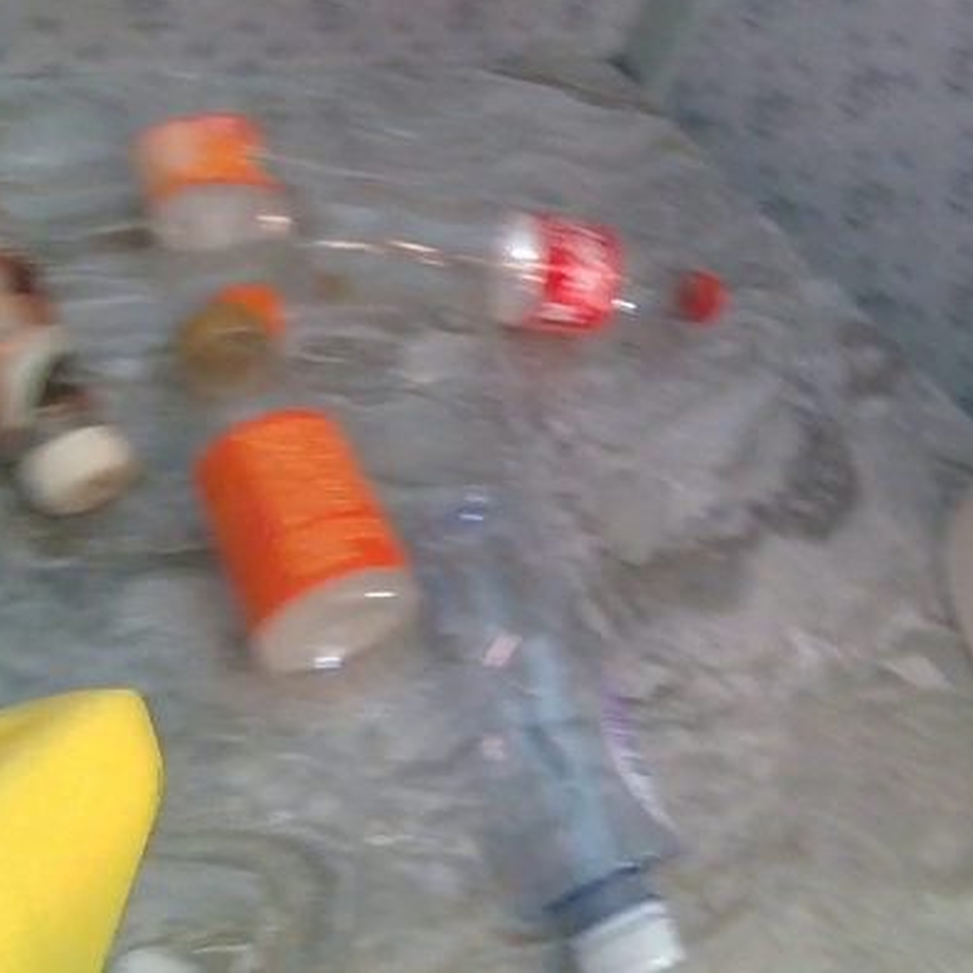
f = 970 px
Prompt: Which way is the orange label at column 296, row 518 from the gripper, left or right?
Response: Left

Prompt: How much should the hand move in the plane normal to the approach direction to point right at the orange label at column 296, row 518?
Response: Left: 0.111 m and down: 0.110 m

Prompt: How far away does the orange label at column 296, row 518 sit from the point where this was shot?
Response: 0.326 m

